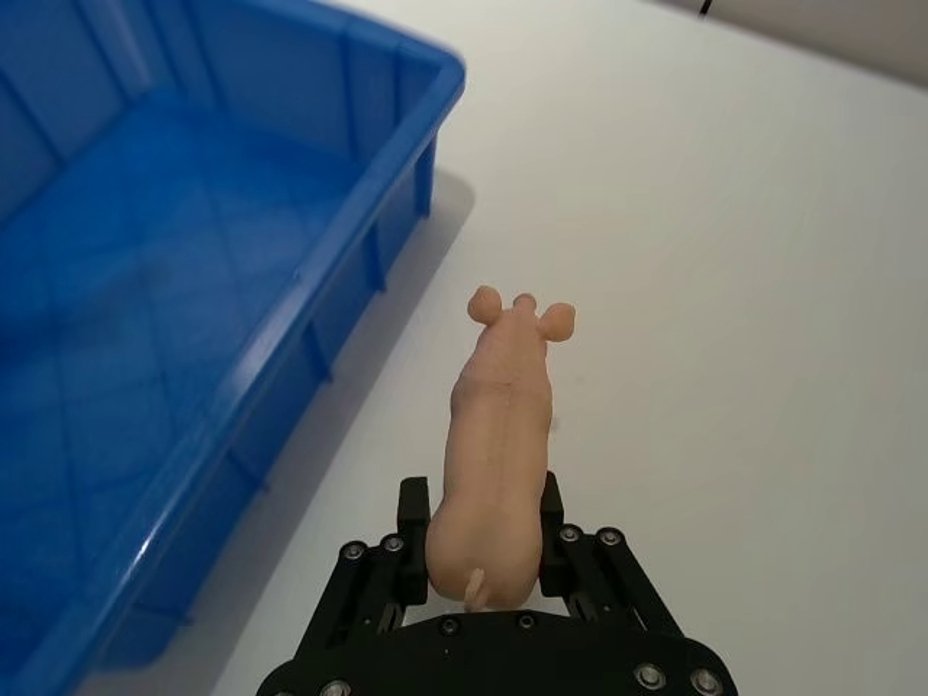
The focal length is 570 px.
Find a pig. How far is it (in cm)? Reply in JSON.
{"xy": [493, 421], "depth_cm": 15.2}
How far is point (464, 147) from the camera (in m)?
0.30
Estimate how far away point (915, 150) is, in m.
0.33
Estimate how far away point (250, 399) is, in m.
0.15
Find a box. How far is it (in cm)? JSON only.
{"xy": [437, 74], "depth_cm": 22.0}
